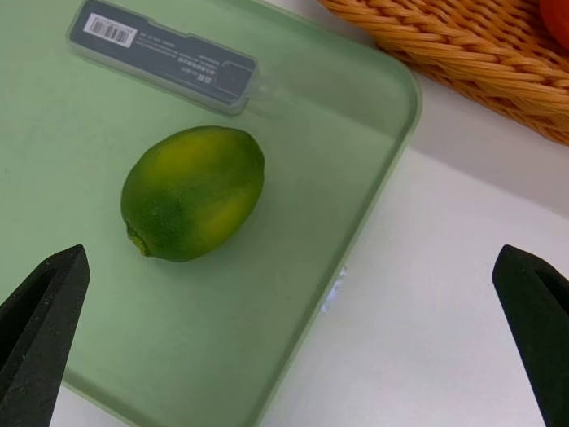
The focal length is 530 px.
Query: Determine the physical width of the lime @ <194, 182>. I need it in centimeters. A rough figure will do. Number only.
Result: 9
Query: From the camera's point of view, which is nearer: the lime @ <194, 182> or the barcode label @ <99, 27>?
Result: lime
